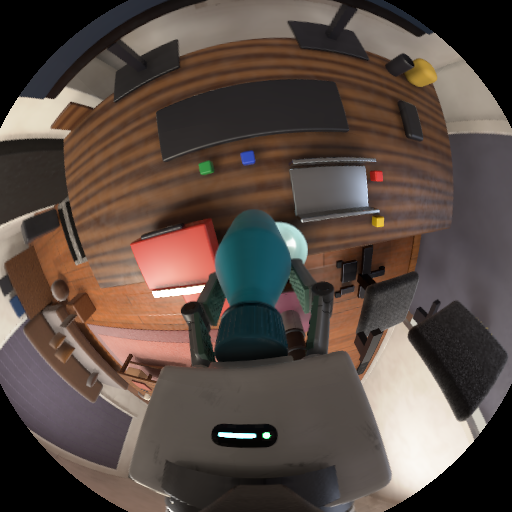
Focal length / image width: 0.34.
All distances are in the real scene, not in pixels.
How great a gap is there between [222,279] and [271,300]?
4.0cm

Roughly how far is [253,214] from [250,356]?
15.5cm

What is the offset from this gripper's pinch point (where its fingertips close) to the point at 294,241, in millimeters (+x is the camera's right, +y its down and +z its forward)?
(97, -60, 273)

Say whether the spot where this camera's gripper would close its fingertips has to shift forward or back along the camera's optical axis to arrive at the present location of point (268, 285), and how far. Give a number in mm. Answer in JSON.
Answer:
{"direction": "back", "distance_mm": 59}

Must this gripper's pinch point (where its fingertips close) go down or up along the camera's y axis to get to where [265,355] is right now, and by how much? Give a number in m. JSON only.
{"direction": "down", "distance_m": 0.018}

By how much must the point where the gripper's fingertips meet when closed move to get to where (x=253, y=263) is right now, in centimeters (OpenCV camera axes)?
(-0.2, -1.9, -5.1)

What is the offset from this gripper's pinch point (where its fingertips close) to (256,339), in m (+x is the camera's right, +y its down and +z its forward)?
(0.000, 0.007, -0.098)

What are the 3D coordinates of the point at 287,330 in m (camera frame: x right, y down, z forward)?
(0.194, 0.459, 0.983)

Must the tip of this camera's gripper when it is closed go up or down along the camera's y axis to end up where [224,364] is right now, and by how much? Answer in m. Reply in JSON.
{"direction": "down", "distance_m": 0.021}

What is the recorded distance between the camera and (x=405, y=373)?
1.178m

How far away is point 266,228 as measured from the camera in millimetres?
138

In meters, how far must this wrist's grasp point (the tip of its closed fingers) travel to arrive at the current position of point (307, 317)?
1.174

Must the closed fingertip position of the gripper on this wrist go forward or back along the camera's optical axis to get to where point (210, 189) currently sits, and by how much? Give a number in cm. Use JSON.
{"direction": "forward", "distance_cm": 23.6}

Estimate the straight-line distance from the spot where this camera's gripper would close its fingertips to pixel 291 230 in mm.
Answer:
280

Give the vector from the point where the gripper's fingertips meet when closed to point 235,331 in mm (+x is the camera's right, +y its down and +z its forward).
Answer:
(-8, 5, -95)

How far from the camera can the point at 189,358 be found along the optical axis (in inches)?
70.54

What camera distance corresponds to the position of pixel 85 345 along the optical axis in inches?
62.34

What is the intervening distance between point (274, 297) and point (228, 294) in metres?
0.027

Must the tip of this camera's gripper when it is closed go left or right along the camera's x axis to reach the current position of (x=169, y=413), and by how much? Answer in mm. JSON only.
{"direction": "left", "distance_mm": 30}

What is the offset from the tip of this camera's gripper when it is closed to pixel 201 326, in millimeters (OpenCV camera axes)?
(-35, 21, -57)
